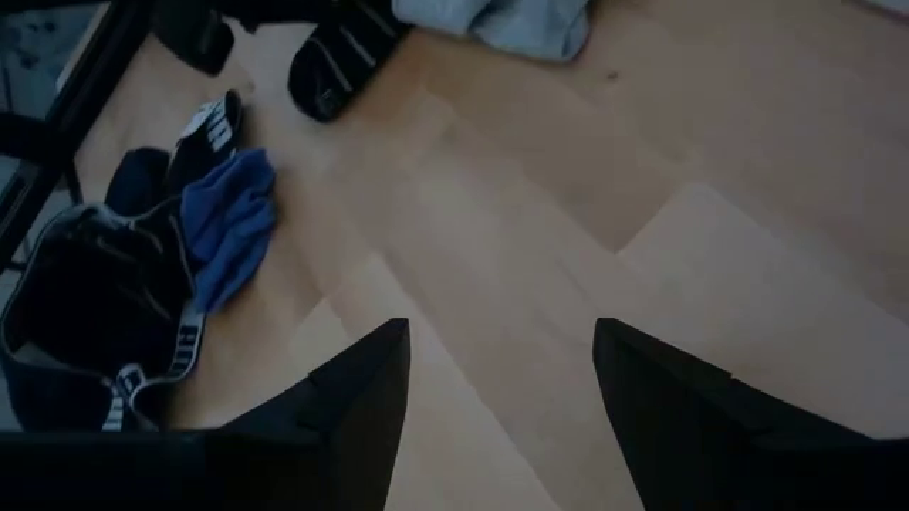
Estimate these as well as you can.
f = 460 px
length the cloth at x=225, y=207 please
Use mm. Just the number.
90
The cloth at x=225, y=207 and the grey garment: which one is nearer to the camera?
grey garment
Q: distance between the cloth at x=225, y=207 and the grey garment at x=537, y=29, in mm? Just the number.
217
